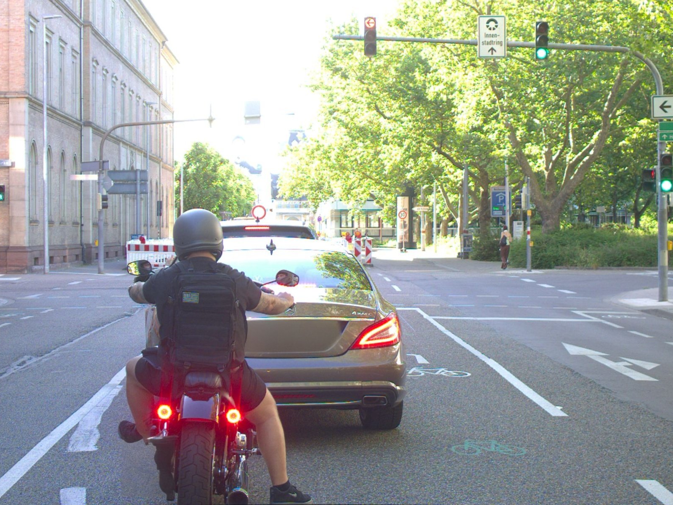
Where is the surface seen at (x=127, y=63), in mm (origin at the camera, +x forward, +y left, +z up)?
(68616, 10000, 8969)

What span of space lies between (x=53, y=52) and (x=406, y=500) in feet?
148

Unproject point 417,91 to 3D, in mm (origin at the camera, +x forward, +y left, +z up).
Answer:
(70609, -3933, 7806)

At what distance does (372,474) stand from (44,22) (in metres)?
42.8

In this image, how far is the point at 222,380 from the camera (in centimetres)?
705

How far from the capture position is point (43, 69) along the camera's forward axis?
5041 centimetres

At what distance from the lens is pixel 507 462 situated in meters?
9.58

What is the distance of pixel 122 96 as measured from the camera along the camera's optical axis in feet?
221

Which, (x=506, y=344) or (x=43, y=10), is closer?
(x=506, y=344)

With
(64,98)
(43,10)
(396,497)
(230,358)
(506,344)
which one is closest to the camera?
(230,358)

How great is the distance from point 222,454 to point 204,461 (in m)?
0.37

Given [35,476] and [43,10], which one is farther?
[43,10]

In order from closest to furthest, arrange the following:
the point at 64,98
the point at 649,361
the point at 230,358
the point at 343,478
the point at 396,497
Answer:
1. the point at 230,358
2. the point at 396,497
3. the point at 343,478
4. the point at 649,361
5. the point at 64,98

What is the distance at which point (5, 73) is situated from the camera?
1892 inches

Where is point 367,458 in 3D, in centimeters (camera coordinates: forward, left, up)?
(952, -20, -135)

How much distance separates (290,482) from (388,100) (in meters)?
68.6

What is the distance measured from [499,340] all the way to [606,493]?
38.1 ft

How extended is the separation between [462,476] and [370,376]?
3.58 feet

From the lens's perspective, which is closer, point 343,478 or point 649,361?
point 343,478

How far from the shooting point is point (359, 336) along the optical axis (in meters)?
9.80

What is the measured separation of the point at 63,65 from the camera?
176 feet

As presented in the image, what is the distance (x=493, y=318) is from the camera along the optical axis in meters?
24.9

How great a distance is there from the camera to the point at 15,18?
48059 mm
